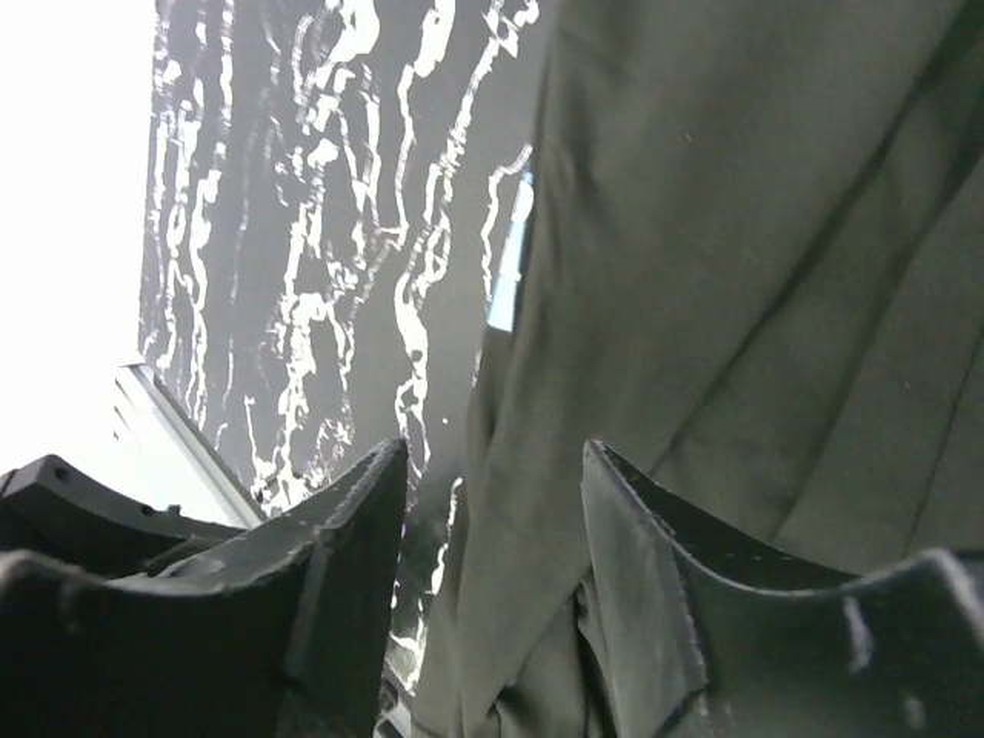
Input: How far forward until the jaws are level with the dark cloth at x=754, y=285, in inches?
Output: Approx. 1.7 inches.
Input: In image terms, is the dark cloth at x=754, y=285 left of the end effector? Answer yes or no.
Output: no
